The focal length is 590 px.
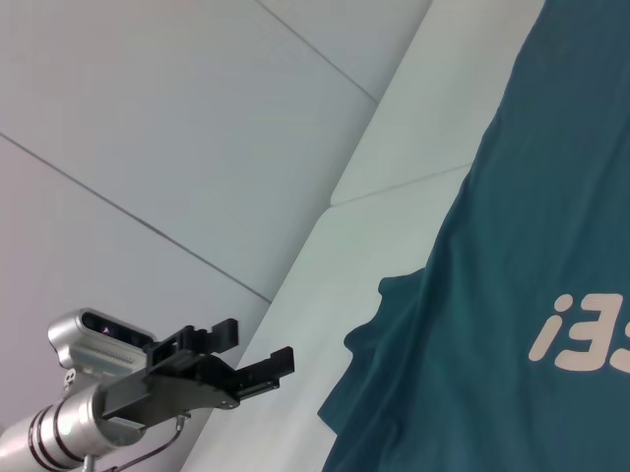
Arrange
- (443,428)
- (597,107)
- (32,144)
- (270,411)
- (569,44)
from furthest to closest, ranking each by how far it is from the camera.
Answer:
(32,144) > (270,411) > (569,44) > (597,107) > (443,428)

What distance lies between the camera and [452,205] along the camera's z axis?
0.594 m

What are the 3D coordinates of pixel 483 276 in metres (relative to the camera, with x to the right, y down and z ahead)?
(0.136, 0.032, 0.500)

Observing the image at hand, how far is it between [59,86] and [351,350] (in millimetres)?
538

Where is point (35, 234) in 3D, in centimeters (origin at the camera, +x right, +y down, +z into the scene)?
(-38.4, -0.6, 81.2)

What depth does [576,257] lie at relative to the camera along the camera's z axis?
0.427m

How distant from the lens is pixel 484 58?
73.8 cm

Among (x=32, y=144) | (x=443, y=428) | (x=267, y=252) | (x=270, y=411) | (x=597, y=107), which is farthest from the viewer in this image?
(x=267, y=252)

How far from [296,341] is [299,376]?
6.7 centimetres

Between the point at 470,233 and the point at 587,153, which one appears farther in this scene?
the point at 470,233

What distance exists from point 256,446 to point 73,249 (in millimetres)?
380

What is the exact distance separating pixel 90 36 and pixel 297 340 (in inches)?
19.67

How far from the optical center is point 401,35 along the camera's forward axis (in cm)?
101.4

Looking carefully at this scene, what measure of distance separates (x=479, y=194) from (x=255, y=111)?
45.5cm

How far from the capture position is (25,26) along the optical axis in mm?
787

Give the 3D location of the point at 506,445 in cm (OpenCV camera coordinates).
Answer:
(11.9, 13.3, 38.6)

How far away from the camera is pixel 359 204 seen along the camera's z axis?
0.820m

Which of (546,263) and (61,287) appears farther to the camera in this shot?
(61,287)

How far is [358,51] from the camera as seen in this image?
985 millimetres

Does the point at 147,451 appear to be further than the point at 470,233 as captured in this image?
Yes

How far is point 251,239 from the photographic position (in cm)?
93.1

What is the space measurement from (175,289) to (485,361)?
1.842 feet

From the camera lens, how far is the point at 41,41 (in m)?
0.797
